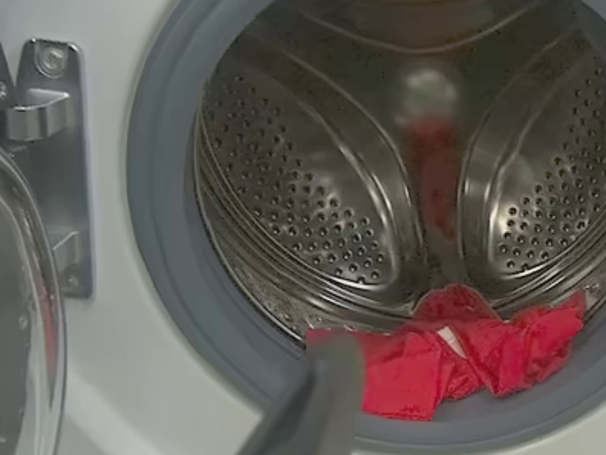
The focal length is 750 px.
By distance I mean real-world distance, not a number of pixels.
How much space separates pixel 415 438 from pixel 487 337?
8.1 centimetres

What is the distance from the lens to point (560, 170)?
71.1cm

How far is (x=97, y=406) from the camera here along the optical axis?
0.48m

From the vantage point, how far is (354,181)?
2.580ft

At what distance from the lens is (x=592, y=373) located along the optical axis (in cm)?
43.2

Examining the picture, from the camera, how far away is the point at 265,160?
75.8 cm

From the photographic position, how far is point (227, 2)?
0.38 m

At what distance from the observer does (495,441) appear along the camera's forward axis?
46.2 cm

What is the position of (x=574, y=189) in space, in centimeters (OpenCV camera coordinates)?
(26.9, -3.9, 71.4)

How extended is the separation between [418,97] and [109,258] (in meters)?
0.39

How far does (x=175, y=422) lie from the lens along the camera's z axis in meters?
0.48

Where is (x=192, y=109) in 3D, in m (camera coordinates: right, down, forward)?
(-0.054, -0.060, 0.407)

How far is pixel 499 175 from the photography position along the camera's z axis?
73.9 centimetres

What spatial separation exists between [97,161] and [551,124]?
445mm

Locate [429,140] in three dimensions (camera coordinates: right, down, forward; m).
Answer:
(0.128, -0.089, 0.761)

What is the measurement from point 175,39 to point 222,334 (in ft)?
0.55

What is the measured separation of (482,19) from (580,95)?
12.0 centimetres
